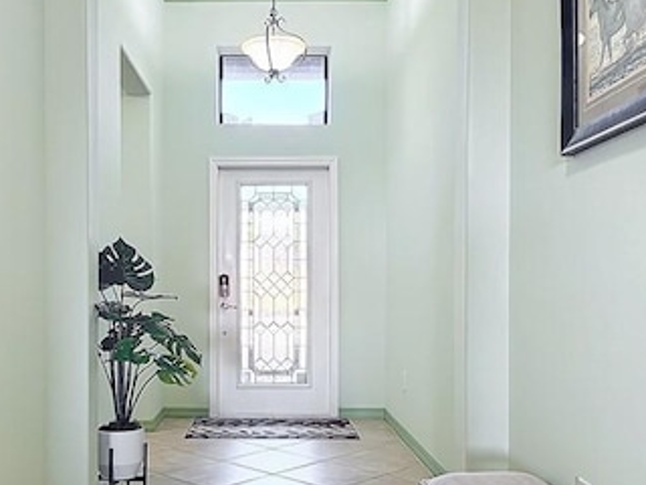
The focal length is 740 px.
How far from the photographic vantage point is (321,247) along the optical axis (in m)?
5.62

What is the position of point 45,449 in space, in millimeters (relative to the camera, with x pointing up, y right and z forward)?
(-772, -1037, 2653)

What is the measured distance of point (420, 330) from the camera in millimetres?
4327

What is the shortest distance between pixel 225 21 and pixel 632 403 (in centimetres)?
454

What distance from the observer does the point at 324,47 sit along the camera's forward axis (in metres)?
5.65

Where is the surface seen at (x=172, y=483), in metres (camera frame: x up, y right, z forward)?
(-1.24, -0.78, 3.70)

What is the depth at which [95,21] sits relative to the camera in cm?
288

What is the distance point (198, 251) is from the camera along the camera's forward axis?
552cm

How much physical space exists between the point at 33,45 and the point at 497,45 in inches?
66.3

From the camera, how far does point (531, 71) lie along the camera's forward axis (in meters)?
2.59

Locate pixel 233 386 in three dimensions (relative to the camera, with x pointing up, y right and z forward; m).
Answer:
(-1.10, -0.69, 5.55)

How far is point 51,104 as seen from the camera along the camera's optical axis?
271cm

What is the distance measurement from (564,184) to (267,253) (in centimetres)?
354

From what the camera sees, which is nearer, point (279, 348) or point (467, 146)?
point (467, 146)

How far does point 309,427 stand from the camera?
17.0 ft

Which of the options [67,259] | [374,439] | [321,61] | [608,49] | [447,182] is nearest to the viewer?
[608,49]

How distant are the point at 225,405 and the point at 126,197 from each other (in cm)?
174

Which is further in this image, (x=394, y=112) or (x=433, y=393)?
(x=394, y=112)

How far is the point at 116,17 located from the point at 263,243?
2.20 metres

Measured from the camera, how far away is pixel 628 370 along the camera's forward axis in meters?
1.85

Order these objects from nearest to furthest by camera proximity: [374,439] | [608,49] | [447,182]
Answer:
[608,49]
[447,182]
[374,439]

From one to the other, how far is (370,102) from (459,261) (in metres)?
3.02

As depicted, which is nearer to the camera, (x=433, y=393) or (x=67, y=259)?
(x=67, y=259)
